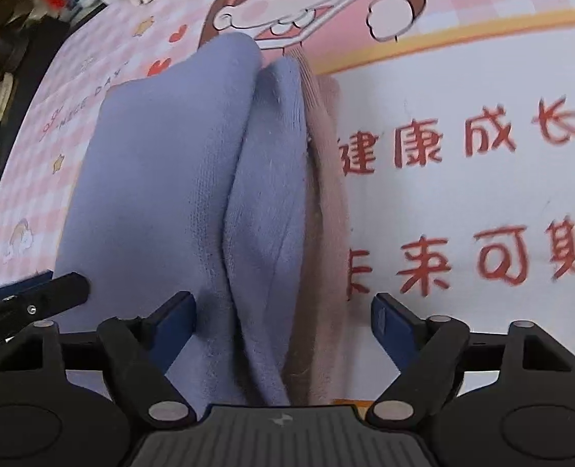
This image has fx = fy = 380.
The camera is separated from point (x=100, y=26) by 20 inches.
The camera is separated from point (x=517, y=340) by 3 inches.
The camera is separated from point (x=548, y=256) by 5 inches.
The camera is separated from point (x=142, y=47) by 15 inches.
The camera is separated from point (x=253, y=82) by 7 inches.
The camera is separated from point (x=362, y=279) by 7 inches.
